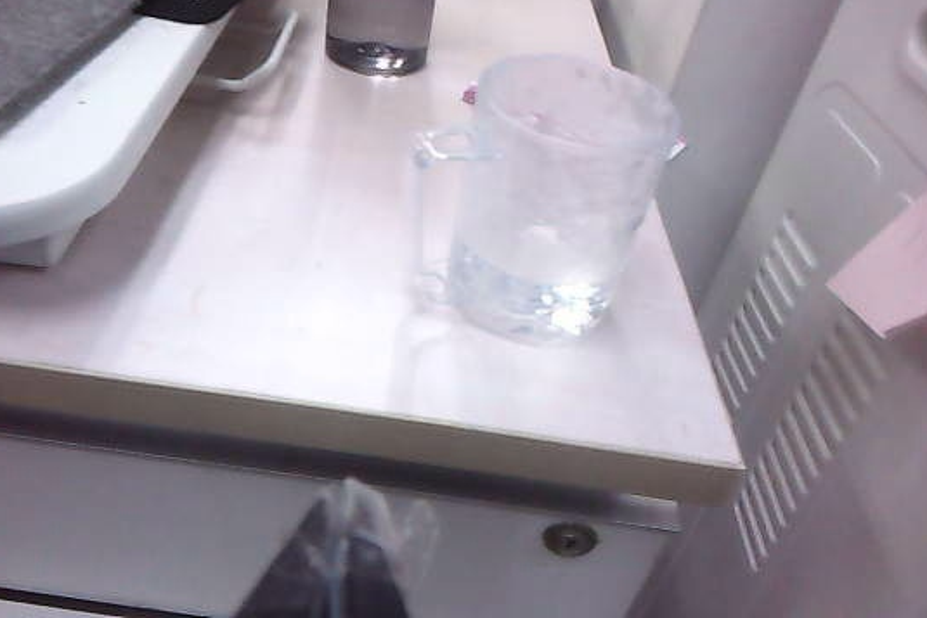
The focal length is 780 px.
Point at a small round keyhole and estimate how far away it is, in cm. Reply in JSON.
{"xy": [570, 539], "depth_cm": 34.8}
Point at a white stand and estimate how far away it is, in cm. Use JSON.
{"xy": [30, 161], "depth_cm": 29.3}
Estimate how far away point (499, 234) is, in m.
0.302
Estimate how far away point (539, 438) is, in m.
0.293
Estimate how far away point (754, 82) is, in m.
0.517
